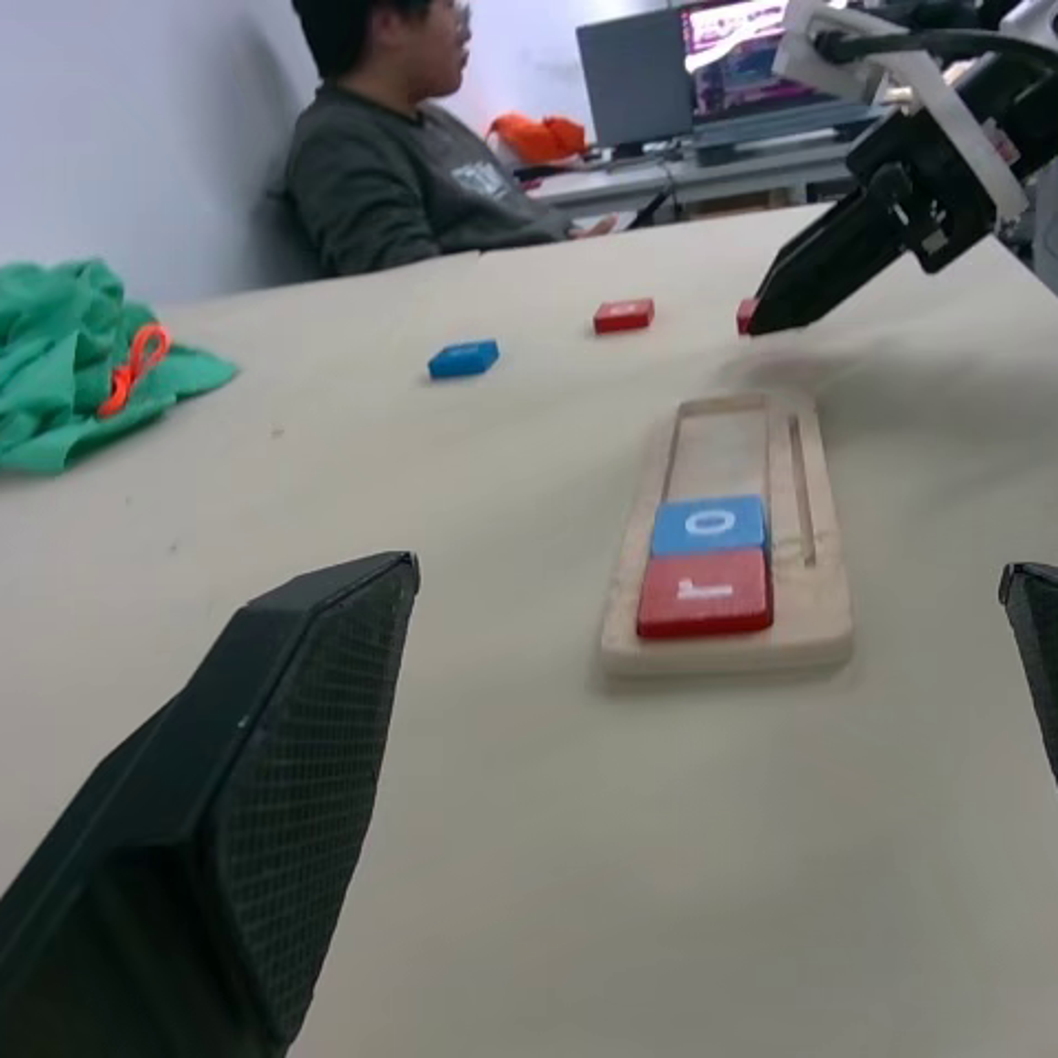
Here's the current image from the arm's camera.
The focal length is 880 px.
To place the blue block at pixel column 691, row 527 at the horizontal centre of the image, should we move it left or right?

left

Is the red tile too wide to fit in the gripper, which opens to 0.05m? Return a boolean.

False

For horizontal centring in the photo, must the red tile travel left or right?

left

